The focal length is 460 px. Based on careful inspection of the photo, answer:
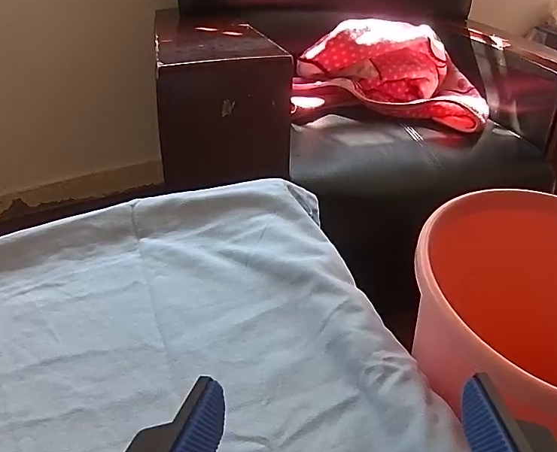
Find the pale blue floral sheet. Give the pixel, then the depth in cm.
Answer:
(63, 358), 25.8 cm

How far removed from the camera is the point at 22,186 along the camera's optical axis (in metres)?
1.285

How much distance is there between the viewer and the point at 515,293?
374 mm

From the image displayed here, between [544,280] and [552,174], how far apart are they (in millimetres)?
559

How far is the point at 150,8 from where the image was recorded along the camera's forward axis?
1.124 m

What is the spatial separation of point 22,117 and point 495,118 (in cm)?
124.6

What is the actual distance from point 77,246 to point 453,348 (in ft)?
0.919

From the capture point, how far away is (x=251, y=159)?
2.143ft

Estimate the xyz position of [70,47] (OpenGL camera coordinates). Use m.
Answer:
(-0.574, 0.485, -1.105)

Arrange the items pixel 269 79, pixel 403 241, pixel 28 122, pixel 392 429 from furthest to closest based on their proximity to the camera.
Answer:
pixel 28 122
pixel 403 241
pixel 269 79
pixel 392 429

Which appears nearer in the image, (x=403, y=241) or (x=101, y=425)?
(x=101, y=425)

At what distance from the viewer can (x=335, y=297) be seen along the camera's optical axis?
286 mm

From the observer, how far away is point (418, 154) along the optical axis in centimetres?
77.6

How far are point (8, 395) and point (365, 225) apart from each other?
594mm

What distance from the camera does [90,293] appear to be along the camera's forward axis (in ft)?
1.002

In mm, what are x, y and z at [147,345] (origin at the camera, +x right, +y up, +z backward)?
(-81, -71, -268)

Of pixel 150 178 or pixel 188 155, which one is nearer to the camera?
pixel 188 155

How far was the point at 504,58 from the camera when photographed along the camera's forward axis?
35.23 inches
